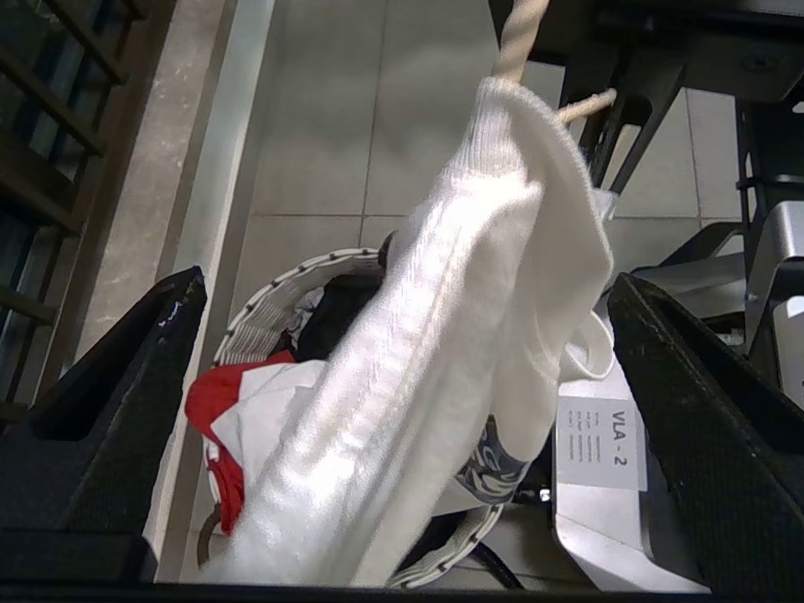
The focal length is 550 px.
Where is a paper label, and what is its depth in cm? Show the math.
Pixel: (599, 424)
Edges: (599, 485), (604, 398)
Size in pixels = √((604 − 599)² + (485 − 398)²) = 87 px
Physical size ≈ 9.7 cm
Depth = focal length × physical size ÷ size in pixels = 550 × 9.7 ÷ 87 = 61.3 cm
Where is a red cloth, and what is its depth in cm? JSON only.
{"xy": [215, 388], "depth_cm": 58.2}
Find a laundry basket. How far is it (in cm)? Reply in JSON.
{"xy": [253, 333], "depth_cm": 68.1}
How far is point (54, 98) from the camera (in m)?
0.681
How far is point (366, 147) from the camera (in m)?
1.101
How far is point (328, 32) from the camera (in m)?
1.216
